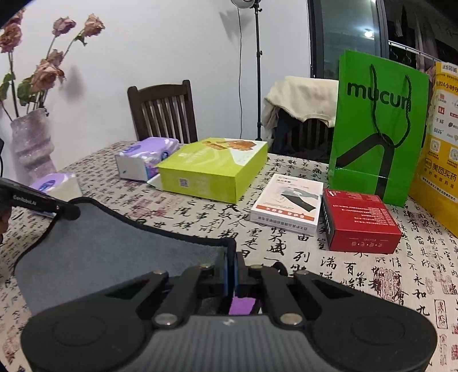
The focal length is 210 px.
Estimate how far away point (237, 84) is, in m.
1.517
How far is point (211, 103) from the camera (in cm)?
132.3
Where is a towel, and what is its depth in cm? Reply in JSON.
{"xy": [114, 252], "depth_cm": 19.4}
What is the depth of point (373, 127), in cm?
28.6
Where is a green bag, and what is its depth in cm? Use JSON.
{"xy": [378, 126], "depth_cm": 28.0}
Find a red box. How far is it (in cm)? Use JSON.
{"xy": [361, 220], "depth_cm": 24.5}
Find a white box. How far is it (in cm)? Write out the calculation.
Pixel: (289, 203)
Edges: (259, 196), (320, 209)
Size in the image = sqrt((320 - 259)^2 + (209 - 196)^2) = 62 px
True size ≈ 9.5 cm
Distance = focal length * true size / size in the image = 210 * 9.5 / 62 = 32.2 cm
